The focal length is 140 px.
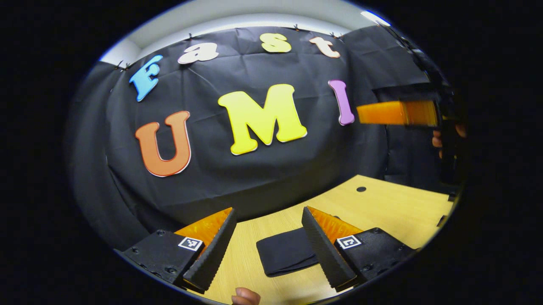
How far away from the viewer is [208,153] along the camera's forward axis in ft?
1.758

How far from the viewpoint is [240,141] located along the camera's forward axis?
0.568m

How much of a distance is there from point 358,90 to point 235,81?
2.807 ft

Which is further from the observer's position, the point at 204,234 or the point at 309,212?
the point at 309,212

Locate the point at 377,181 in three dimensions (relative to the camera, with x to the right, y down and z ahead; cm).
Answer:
(62.0, 17.7, 59.7)

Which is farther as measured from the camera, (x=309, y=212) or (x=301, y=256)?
(x=301, y=256)

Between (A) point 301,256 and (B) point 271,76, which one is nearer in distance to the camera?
(A) point 301,256

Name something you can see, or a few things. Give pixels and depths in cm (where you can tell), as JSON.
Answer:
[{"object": "dark jeans", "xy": [289, 256], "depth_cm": 30.0}, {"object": "wooden table", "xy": [382, 207]}]

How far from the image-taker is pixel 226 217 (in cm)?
11.2

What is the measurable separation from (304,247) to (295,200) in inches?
13.40

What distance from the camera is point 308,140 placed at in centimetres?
64.9

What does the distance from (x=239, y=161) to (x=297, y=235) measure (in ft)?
1.340

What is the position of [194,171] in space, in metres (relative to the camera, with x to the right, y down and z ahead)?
(-0.332, 0.080, 0.522)

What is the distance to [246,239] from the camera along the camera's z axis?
0.422 metres

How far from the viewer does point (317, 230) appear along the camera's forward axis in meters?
0.086

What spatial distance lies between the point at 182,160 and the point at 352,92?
111.3cm

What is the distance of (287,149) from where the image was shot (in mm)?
622

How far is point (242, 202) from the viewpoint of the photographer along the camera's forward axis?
1.913 feet
